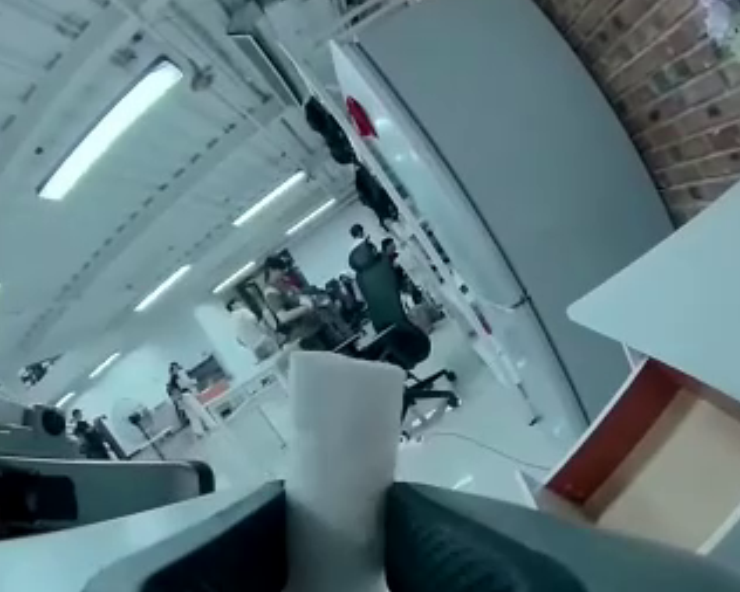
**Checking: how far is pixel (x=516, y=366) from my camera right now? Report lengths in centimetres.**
141.2 cm

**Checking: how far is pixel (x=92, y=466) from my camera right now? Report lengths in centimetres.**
12.1 cm

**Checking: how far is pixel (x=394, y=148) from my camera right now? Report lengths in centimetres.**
106.1 cm

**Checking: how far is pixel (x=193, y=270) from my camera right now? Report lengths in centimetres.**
375.2 cm

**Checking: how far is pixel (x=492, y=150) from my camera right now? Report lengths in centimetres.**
87.8 cm

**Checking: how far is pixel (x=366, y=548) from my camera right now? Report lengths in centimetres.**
9.3 cm

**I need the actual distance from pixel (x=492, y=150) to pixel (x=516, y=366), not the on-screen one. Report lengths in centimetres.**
90.1 cm

